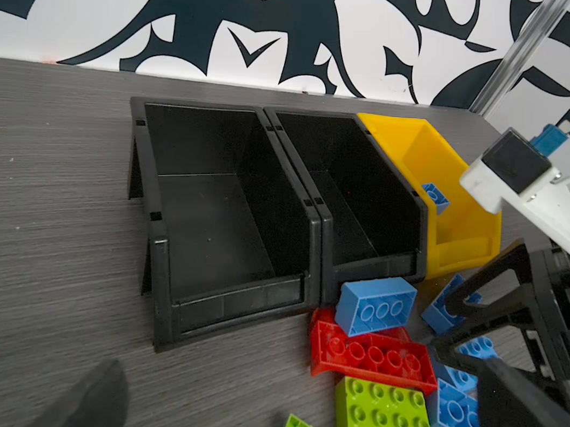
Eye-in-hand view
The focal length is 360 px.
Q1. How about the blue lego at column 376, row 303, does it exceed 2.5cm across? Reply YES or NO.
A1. YES

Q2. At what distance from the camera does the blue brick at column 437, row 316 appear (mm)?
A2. 332mm

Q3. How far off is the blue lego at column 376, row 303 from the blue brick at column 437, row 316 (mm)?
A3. 84mm

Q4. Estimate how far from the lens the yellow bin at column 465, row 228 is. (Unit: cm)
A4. 41.8cm

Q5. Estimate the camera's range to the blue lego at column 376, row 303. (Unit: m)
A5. 0.287m

